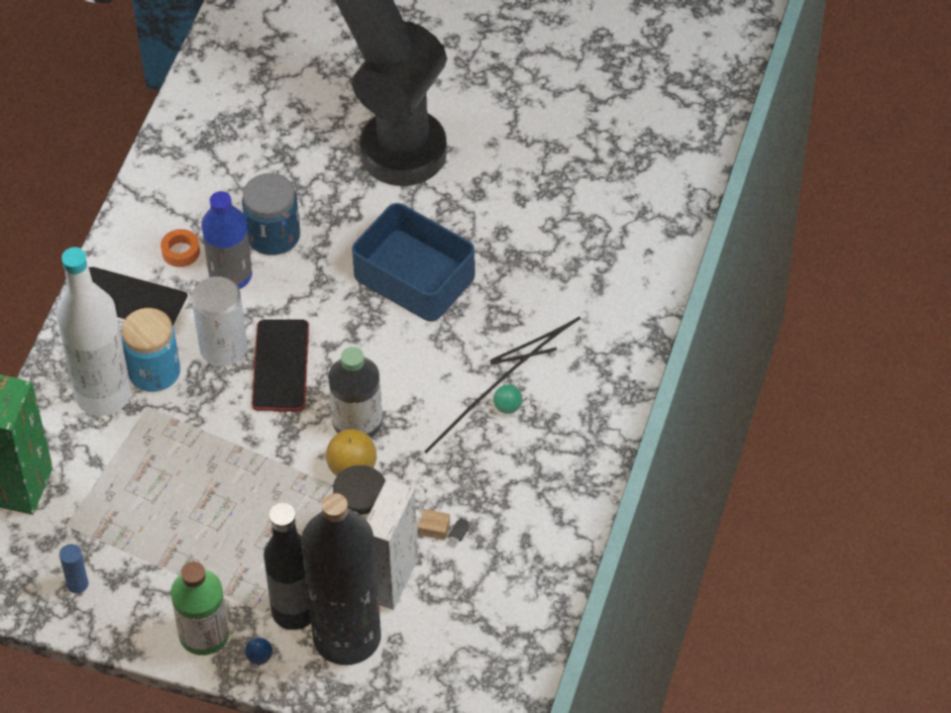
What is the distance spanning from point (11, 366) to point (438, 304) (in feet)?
4.42

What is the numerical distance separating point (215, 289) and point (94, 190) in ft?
4.87

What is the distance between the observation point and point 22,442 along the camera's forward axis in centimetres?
355.3

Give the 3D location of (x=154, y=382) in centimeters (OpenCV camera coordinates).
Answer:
(-43.1, 3.5, 375.1)

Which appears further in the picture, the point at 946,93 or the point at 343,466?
the point at 946,93

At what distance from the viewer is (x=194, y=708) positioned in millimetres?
4521

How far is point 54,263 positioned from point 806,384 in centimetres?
136.5

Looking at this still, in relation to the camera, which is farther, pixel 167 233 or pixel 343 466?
pixel 167 233

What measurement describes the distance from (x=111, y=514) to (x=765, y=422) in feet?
5.01

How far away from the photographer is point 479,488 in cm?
368.0

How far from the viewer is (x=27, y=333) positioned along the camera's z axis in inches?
195.24

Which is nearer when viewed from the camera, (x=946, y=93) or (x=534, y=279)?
(x=534, y=279)

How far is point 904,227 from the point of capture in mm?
5075

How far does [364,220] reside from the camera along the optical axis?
155.21 inches

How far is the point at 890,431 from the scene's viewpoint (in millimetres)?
4818

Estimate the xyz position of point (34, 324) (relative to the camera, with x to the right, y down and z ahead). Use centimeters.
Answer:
(-78.5, -5.7, 497.0)

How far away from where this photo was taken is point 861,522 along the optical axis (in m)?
4.71
